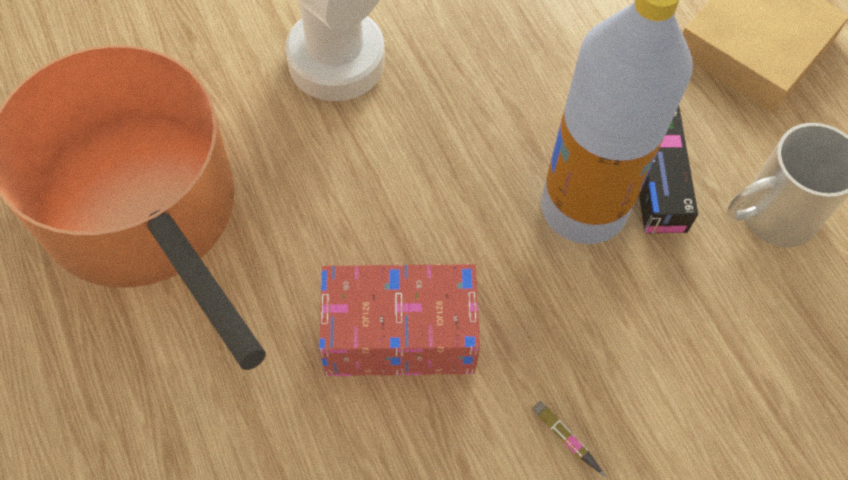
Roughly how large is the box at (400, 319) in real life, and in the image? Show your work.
Real span: about 13.5 cm
Endpoints: (320, 320), (478, 319)
Apparent span = sqrt((478 - 320)^2 + (320 - 319)^2) = 158 px
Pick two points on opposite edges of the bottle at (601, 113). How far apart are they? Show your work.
Real span: about 8.5 cm
Endpoints: (565, 104), (666, 131)
Apparent span = sqrt((666 - 565)^2 + (131 - 104)^2) = 105 px
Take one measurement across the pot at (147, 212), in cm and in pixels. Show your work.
Real span: about 18.5 cm
Endpoints: (32, 234), (233, 196)
Apparent span = sqrt((233 - 32)^2 + (234 - 196)^2) = 205 px
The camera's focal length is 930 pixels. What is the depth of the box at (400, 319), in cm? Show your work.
Distance from the camera = focal length * real span / apparent span = 930 * 13.5 / 158 = 79.5 cm
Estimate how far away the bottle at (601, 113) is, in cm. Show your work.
Distance from the camera = focal length * real span / apparent span = 930 * 8.5 / 105 = 75.3 cm
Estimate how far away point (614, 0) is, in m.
1.053
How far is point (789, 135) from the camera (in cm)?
86.0
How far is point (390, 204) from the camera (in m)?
0.929
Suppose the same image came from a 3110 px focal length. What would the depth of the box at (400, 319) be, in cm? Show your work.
Distance from the camera = focal length * real span / apparent span = 3110 * 13.5 / 158 = 265.7 cm
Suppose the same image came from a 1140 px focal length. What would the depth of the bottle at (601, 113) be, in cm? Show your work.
Distance from the camera = focal length * real span / apparent span = 1140 * 8.5 / 105 = 92.3 cm
